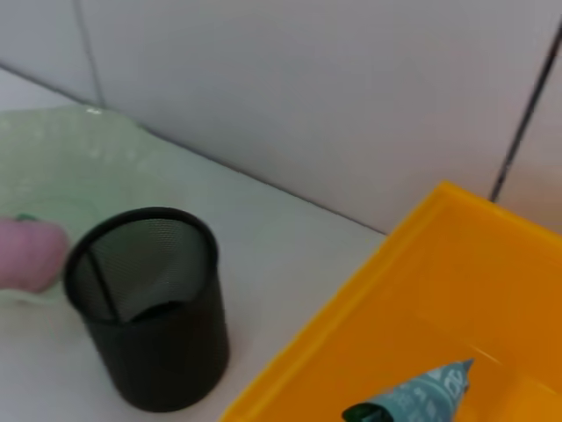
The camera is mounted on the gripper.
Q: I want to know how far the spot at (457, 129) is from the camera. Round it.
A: 35 cm
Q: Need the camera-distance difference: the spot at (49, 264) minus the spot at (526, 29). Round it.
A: 9 cm
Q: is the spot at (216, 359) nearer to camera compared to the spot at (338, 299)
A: No
